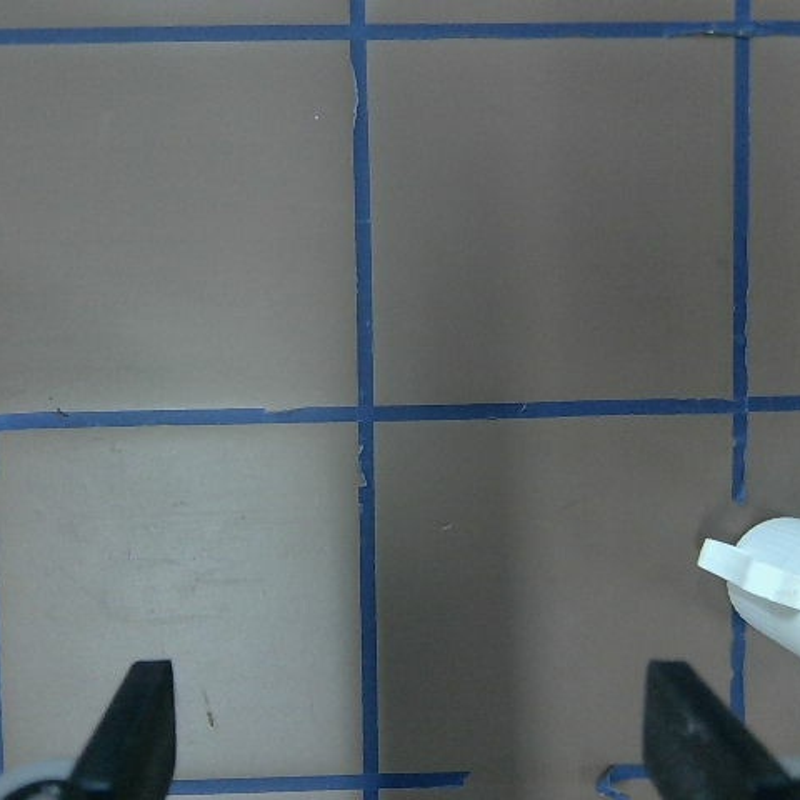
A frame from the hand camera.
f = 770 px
To line the gripper up with the cup seen at (797, 574), it needs to move 0.23 m right.
The cup seen at (797, 574) lies ahead of the gripper tips, along the gripper axis, by 0.25 m.
